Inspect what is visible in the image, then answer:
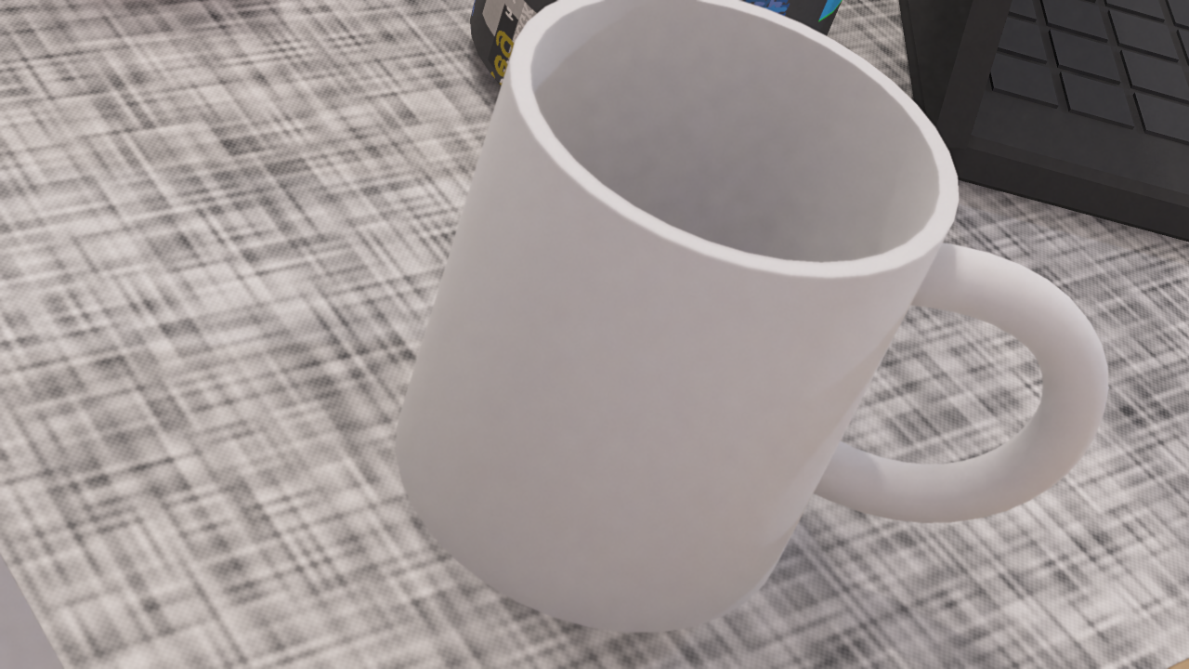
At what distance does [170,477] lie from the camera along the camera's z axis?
309 mm

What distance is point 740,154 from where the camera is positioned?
33.0 centimetres

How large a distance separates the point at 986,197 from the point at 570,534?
17.8 cm

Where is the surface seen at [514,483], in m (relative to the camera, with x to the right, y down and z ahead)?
(-0.012, 0.023, 0.298)

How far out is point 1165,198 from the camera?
44.1cm

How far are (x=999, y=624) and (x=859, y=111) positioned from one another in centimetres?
9.3

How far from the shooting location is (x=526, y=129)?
0.27m

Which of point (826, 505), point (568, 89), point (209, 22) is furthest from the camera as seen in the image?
point (209, 22)

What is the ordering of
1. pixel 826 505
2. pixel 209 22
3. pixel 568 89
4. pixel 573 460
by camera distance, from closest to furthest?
pixel 573 460 → pixel 568 89 → pixel 826 505 → pixel 209 22

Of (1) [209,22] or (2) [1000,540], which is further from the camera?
(1) [209,22]

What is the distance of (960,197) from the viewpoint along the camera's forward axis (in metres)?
0.44

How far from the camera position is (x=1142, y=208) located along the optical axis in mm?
442

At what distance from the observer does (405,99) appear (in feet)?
1.32

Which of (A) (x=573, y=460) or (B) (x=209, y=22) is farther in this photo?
(B) (x=209, y=22)

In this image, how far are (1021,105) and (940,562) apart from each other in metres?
0.14

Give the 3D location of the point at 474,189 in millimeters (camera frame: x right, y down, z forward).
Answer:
(-18, -22, 296)

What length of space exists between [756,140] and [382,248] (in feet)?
0.26

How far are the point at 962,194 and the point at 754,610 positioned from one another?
0.484 feet

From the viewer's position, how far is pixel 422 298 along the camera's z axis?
359 mm

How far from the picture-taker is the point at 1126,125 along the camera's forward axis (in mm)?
456

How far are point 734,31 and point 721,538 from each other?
0.08 m

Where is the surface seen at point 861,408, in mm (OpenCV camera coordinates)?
(50, 14, 371)

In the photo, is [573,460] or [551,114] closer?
[573,460]
